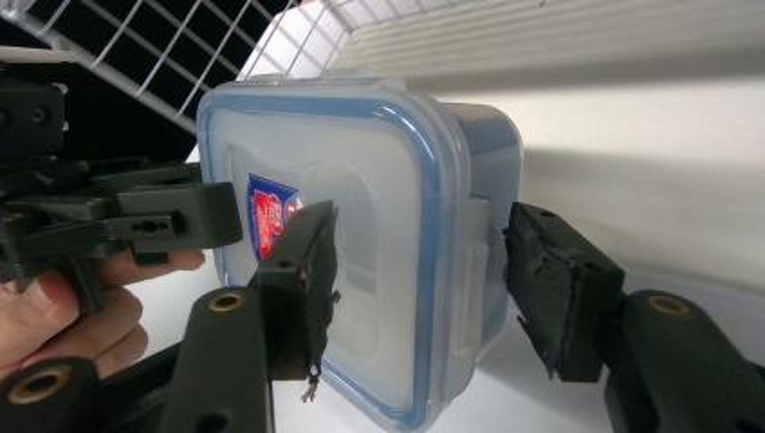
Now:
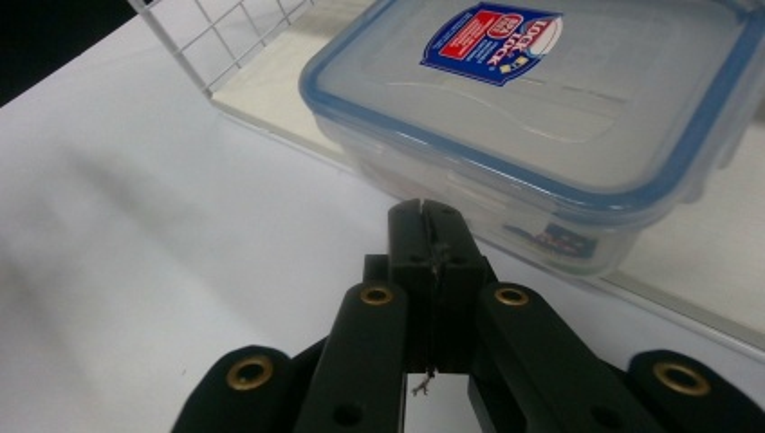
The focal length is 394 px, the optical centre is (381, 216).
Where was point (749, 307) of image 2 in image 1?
[690, 251]
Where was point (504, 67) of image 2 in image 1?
moved
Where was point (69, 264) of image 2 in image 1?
hidden
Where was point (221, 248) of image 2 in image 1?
hidden
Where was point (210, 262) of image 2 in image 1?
hidden
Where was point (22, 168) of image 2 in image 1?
hidden
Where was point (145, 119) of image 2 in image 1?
hidden
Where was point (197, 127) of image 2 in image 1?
hidden
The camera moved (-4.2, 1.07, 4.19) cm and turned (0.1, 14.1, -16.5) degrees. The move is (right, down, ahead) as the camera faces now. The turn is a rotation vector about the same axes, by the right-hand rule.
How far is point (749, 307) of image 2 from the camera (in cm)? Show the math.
Match in image 1: (690, 251)
Lens distortion: small
Without the rotation = (690, 251) rotated by (-0.1, -14.1, 16.5) degrees = (539, 309)
Parallax in x = 539 - 749 = -210 px
Pixels from centre = 539 - 381 = 158 px
Depth = (focal length * move right - pixels from centre * move ahead) / parallax = (394 * (-4.2) - 158 * 4.19) / (-210) = (-1654.8 - 662.02) / (-210) = -2316.82 / (-210) = 11.0 cm
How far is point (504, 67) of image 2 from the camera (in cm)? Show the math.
Match in image 1: it moved, so can't triangulate
Depth by eye ~ 11.4 cm
